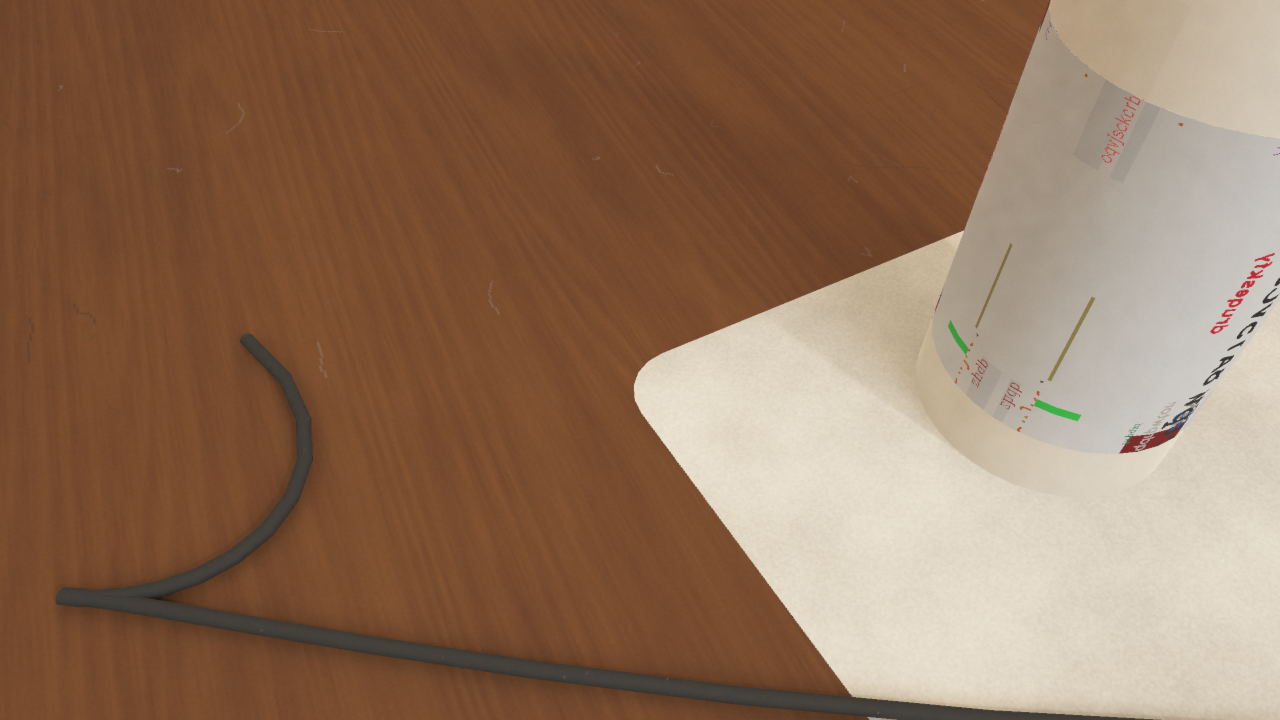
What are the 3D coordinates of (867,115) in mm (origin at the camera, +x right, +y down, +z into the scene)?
(69, -74, 293)

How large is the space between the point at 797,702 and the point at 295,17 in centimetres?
27.1

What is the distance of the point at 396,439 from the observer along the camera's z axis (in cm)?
20.3

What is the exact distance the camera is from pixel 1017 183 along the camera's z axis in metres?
0.168

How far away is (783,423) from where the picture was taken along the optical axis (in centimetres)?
21.0

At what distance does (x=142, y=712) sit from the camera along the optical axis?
0.162 meters

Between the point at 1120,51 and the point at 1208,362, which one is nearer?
the point at 1120,51

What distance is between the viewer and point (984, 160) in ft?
0.918

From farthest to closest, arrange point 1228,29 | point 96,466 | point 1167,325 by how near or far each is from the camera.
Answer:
point 96,466 > point 1167,325 > point 1228,29

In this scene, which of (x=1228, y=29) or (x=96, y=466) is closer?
(x=1228, y=29)

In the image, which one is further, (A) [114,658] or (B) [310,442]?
(B) [310,442]

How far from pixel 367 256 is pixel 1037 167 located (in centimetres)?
15.7

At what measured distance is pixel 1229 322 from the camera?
0.163 m

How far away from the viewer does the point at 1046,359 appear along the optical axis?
17.7 cm

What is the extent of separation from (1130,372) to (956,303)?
0.117 ft

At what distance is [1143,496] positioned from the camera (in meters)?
0.201

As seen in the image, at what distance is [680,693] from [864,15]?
256 millimetres

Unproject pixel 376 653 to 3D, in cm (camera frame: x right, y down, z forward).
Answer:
(-4.6, 5.1, 16.9)

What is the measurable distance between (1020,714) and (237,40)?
29.1cm

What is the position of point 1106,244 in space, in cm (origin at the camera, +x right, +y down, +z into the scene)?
(7.6, -1.9, 15.7)

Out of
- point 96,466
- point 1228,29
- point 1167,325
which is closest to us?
point 1228,29

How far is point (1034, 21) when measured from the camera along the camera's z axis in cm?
33.7
